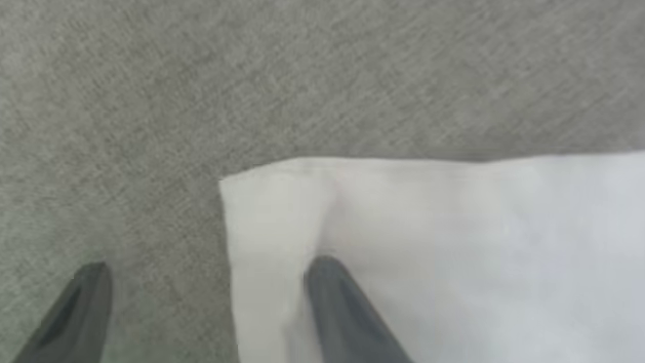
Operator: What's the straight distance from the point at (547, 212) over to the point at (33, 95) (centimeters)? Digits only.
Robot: 11.4
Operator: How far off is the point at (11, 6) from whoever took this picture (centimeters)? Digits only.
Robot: 11.1
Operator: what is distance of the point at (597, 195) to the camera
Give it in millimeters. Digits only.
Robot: 116
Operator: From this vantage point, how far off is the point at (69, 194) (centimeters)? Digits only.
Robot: 10.5
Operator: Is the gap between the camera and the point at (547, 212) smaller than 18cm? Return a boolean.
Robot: true
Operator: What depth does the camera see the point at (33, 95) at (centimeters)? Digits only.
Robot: 10.7
